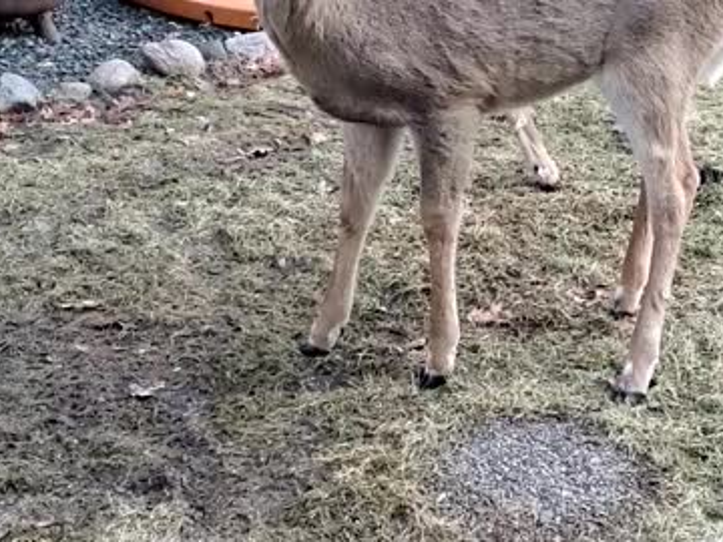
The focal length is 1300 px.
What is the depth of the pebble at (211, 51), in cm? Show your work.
Endpoints: (200, 50), (225, 50)
Physical size: about 13.4 cm
Apparent size = 225 - 200 = 25 px
Depth = focal length * physical size / apparent size = 1300 * 13.4 / 25 = 696.8 cm
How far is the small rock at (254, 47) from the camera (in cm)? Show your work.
Endpoints: (225, 49), (273, 44)
Physical size: about 25.5 cm
Apparent size = sqrt((273 - 225)^2 + (49 - 44)^2) = 48 px
Depth = focal length * physical size / apparent size = 1300 * 25.5 / 48 = 690.6 cm
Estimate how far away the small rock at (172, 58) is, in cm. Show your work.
Endpoints: (142, 55), (205, 59)
Physical size: about 32.2 cm
Apparent size = sqrt((205 - 142)^2 + (59 - 55)^2) = 63 px
Depth = focal length * physical size / apparent size = 1300 * 32.2 / 63 = 664.4 cm
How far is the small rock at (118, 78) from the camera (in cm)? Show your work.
Endpoints: (91, 85), (136, 68)
Physical size: about 23.8 cm
Apparent size = sqrt((136 - 91)^2 + (85 - 68)^2) = 48 px
Depth = focal length * physical size / apparent size = 1300 * 23.8 / 48 = 644.6 cm
